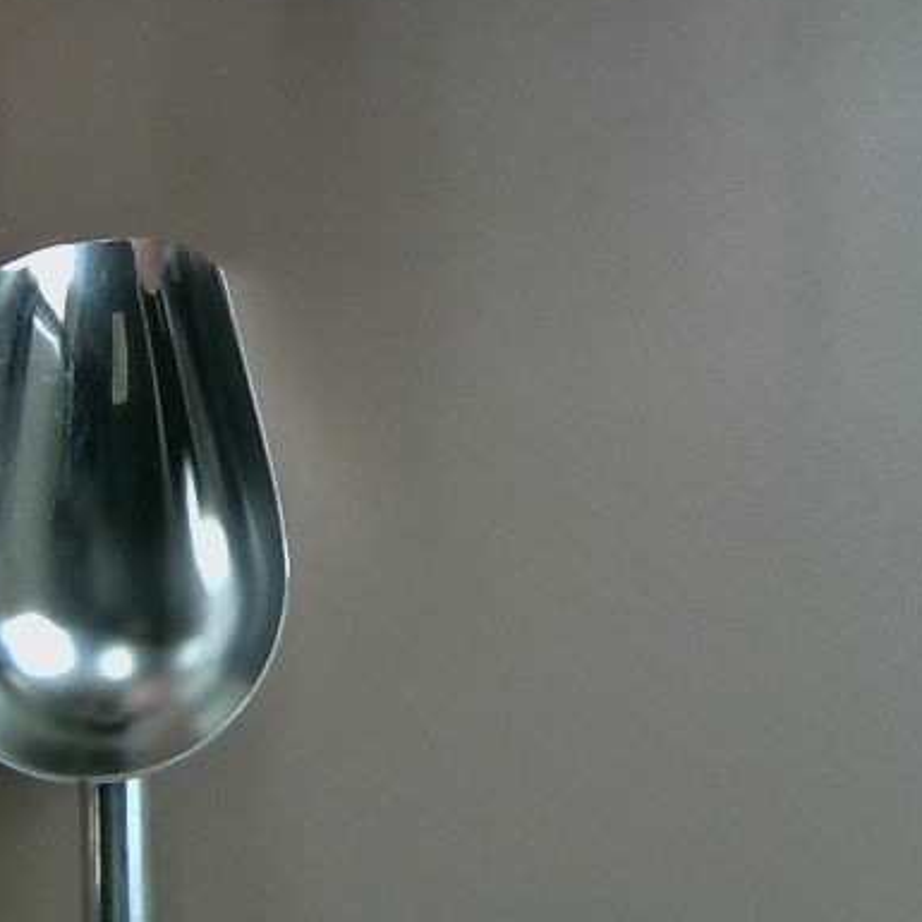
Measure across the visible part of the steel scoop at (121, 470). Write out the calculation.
Real size ≈ 14.4 cm
Edge pixels: (67, 781), (161, 243)
Size in pixels = sqrt((161 - 67)^2 + (781 - 243)^2) = 546 px
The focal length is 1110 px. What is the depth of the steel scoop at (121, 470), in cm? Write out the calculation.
Distance from the camera = focal length * real size / size in pixels = 1110 * 14.4 / 546 = 29.3 cm
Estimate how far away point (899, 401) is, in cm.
33.1
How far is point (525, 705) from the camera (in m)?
0.33
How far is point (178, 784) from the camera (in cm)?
32.3
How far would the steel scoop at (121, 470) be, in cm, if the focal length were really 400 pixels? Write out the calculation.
Distance from the camera = focal length * real size / size in pixels = 400 * 14.4 / 546 = 10.5 cm
